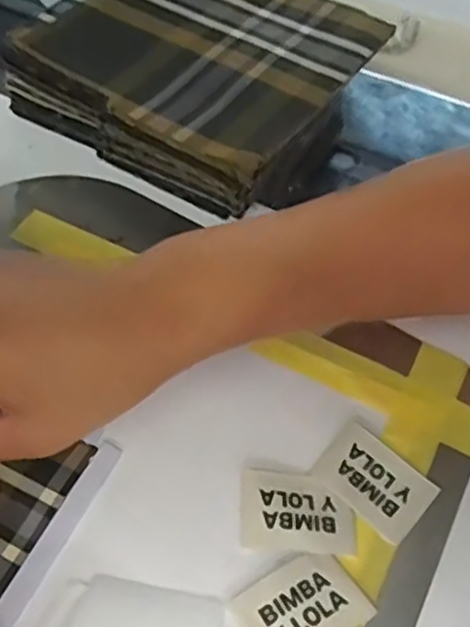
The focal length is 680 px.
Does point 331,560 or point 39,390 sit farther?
point 331,560

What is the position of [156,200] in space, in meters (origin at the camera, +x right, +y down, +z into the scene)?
(-0.046, -0.066, 0.401)

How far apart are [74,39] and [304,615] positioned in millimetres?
358

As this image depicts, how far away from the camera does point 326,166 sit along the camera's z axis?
1.384 feet

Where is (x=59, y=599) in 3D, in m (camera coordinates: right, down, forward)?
(-0.071, 0.115, 0.266)

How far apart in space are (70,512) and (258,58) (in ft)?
0.872

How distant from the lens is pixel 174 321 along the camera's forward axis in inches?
10.35

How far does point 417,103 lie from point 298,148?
0.299 feet

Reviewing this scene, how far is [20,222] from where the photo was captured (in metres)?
0.384

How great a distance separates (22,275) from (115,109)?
0.480 feet

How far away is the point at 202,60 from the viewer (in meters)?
0.395

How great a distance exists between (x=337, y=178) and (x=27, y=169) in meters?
0.189

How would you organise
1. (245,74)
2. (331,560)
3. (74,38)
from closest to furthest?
(331,560) → (245,74) → (74,38)

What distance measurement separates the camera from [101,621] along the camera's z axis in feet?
0.863

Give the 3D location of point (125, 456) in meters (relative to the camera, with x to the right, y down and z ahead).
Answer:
(-0.049, 0.065, 0.305)

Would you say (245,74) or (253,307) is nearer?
(253,307)

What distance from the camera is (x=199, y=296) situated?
26.9 cm

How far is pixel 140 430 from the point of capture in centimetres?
31.4

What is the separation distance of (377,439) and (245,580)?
88 mm

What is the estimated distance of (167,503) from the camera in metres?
0.297

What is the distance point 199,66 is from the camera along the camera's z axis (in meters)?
0.395

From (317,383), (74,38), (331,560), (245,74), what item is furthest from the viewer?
(74,38)

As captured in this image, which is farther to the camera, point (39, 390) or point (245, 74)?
point (245, 74)
